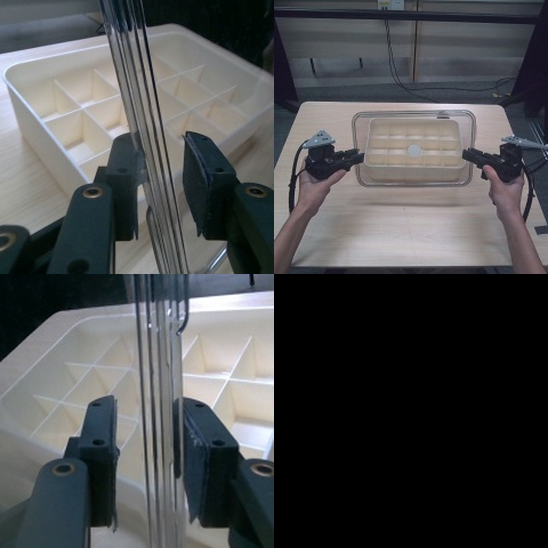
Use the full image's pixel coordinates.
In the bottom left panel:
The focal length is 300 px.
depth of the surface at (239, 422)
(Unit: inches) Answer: 11.2 in, roughly.
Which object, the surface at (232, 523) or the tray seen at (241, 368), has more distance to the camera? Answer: The tray seen at (241, 368), I'd say.
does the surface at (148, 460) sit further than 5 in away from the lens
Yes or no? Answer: No
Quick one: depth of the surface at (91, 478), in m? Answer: Around 0.077 m.
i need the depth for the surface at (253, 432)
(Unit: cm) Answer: Approximately 27.3 cm.
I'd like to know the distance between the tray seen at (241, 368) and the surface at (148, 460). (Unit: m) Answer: approx 0.224 m
